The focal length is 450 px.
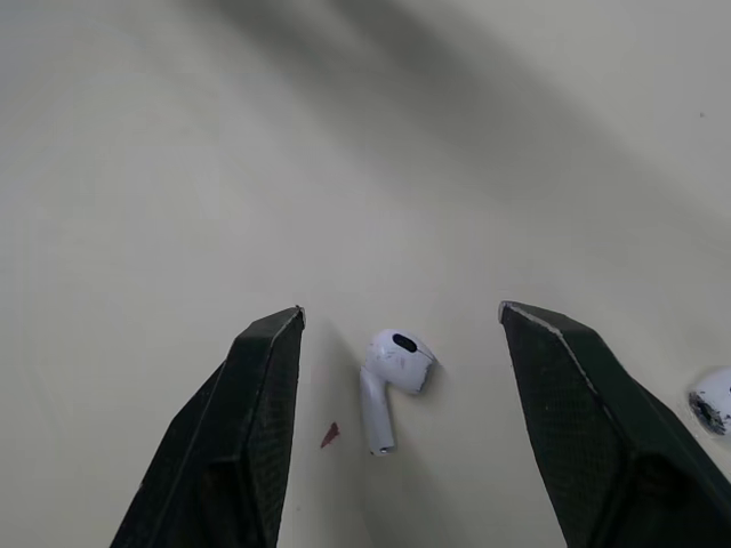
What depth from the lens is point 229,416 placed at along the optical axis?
0.211 feet

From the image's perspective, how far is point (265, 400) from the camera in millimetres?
69

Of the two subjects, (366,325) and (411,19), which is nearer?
(366,325)

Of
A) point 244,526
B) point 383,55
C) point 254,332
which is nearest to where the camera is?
point 244,526

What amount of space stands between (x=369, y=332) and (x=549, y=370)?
5.5 cm

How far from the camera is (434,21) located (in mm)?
171

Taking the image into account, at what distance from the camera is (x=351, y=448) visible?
4.43 inches

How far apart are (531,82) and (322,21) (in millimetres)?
83

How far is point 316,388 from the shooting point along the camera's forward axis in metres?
0.119

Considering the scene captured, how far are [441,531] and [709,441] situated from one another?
6.6 centimetres

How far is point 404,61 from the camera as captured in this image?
164 millimetres

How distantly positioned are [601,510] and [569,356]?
0.073 feet

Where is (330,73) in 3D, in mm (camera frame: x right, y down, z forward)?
(-13, -74, 163)

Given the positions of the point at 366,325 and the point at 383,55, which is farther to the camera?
the point at 383,55

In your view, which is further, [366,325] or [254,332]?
[366,325]

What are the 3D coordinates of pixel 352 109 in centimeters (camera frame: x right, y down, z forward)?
(-0.5, -5.9, 15.6)

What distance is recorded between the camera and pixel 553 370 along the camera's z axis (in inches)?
3.01

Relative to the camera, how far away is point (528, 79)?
0.517 ft

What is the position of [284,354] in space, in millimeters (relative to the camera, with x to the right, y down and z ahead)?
(-17, 16, 95)

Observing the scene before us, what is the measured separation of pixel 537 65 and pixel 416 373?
122mm

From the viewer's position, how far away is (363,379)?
116mm

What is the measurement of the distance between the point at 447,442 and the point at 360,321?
0.038 m

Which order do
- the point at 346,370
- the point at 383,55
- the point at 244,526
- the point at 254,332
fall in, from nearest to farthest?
the point at 244,526
the point at 254,332
the point at 346,370
the point at 383,55
